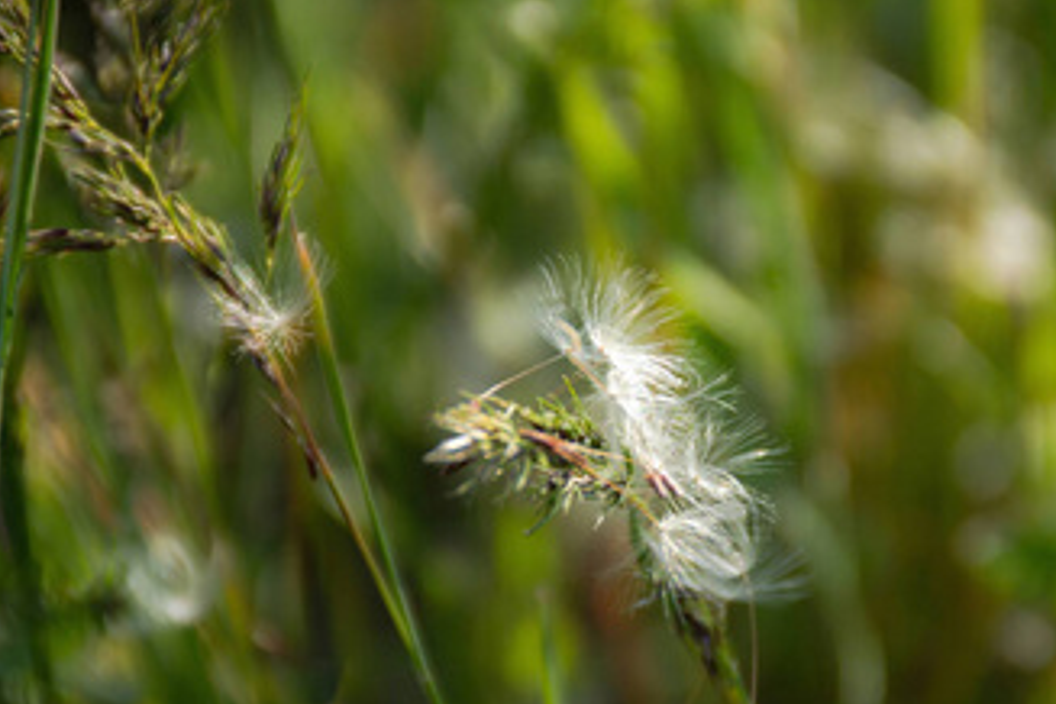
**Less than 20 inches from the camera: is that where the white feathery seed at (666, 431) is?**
yes

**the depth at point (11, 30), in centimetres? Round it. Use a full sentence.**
Along the camera's viewing axis, point (11, 30) is 17 centimetres out.

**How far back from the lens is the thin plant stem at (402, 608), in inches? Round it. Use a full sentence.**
Looking through the camera, the thin plant stem at (402, 608) is about 7 inches away.

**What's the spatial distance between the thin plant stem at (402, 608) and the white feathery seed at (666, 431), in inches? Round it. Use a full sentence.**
The estimated distance from the white feathery seed at (666, 431) to the thin plant stem at (402, 608) is 1 inch.

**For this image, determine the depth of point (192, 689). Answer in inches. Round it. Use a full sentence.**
Point (192, 689) has a depth from the camera of 8 inches.

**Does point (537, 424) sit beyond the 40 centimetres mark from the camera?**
no

